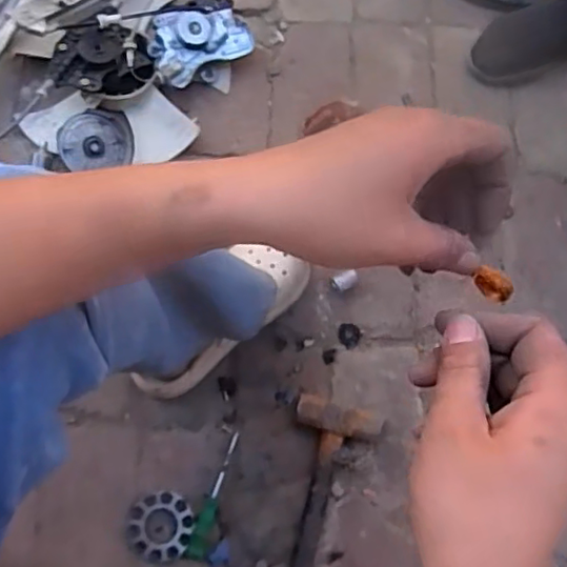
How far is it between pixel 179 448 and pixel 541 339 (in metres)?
0.594

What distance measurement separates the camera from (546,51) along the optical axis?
38.02 inches

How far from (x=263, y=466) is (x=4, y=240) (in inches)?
22.26

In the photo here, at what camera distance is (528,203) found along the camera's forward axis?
903 mm

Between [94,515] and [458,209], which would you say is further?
[94,515]

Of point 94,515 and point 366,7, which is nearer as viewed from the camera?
point 94,515

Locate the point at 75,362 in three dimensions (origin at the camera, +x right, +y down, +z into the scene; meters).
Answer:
(-0.131, 0.050, 0.410)

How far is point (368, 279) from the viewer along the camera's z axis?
2.778 ft

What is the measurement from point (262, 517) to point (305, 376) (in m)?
0.174

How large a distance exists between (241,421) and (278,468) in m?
0.071

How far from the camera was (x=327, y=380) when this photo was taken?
825 mm

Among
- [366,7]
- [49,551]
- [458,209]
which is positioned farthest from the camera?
[366,7]

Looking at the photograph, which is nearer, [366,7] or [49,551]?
[49,551]

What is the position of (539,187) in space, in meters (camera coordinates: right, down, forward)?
(0.352, -0.132, 0.912)

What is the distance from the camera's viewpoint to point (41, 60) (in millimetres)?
902

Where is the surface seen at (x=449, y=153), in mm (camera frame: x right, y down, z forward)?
(69, -54, 275)

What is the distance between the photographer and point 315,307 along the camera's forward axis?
84.0cm

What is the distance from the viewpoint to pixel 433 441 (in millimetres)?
257

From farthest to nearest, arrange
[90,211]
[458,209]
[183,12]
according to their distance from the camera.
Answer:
[183,12] > [458,209] > [90,211]

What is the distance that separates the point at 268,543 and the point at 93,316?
47.9 cm

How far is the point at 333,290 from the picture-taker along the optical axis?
33.04 inches

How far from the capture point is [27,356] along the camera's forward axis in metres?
0.370

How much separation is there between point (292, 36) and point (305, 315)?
1.457ft
